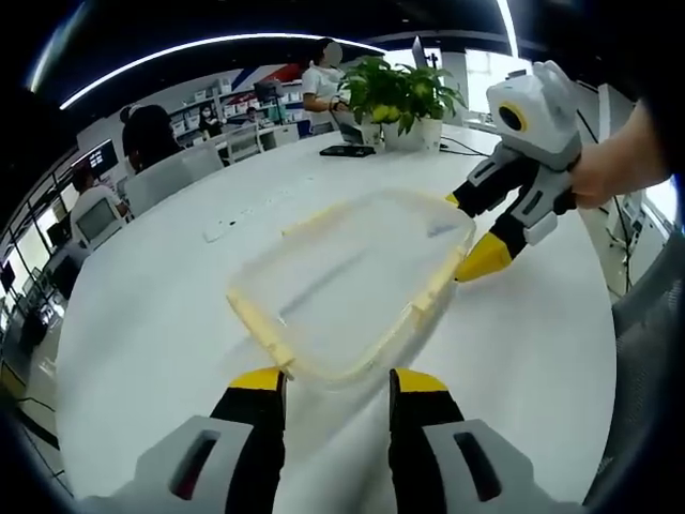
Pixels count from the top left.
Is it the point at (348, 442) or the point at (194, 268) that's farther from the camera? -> point at (194, 268)
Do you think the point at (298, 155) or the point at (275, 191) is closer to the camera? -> point at (275, 191)
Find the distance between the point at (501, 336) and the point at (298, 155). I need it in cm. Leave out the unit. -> 75.1
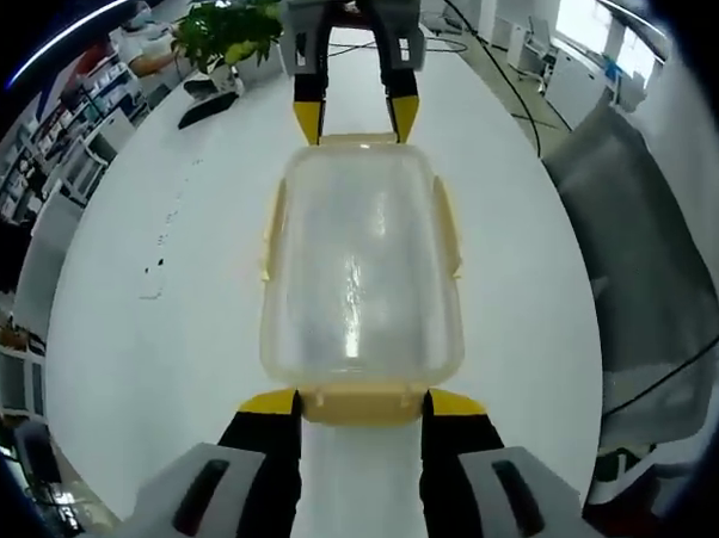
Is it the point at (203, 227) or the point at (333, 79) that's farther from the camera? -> point at (333, 79)
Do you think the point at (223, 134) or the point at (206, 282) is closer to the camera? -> point at (206, 282)
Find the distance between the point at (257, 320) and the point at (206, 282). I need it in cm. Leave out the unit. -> 9.1
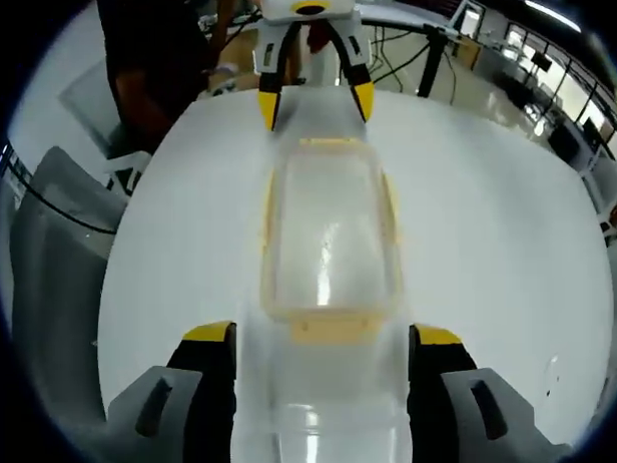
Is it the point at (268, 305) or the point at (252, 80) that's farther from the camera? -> point at (252, 80)
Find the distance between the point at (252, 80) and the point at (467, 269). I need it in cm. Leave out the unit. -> 67.9
